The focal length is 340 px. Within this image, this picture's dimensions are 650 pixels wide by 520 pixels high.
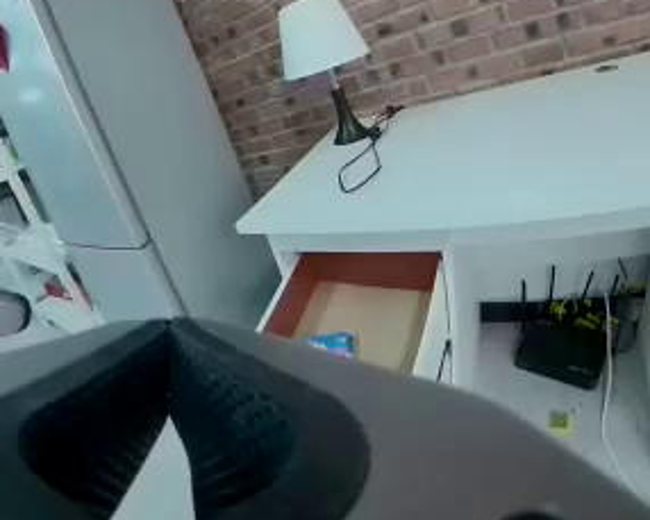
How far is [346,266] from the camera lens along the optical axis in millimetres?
757

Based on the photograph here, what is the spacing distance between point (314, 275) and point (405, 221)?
1.130 ft

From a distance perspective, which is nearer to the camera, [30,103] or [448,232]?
[448,232]

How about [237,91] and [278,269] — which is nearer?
[237,91]

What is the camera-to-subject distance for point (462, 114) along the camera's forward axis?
31.16 inches

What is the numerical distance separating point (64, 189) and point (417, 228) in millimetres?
935

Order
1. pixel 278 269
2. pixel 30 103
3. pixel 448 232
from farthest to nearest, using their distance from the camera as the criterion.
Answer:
pixel 278 269, pixel 30 103, pixel 448 232

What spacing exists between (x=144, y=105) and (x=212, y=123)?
0.304 meters

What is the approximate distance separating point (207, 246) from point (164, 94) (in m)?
0.513

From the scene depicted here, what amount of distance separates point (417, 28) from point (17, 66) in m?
1.136

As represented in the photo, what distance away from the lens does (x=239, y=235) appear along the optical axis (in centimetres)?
122.4

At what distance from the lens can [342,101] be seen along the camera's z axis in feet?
2.749

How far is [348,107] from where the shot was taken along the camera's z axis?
85.2 cm

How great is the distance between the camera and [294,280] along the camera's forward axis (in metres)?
0.751

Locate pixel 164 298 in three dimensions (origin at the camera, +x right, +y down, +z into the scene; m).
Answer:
(-0.431, 0.126, 0.909)

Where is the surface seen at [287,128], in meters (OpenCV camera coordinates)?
(-0.110, -0.448, 1.141)

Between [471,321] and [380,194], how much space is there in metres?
0.466

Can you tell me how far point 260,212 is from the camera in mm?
669

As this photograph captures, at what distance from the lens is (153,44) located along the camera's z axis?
2.670 feet

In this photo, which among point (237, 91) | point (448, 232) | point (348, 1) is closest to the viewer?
point (448, 232)

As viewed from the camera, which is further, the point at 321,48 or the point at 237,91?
the point at 237,91

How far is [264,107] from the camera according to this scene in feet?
3.661

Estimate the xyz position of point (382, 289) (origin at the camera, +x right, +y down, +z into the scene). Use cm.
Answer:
(11.7, 6.0, 75.8)
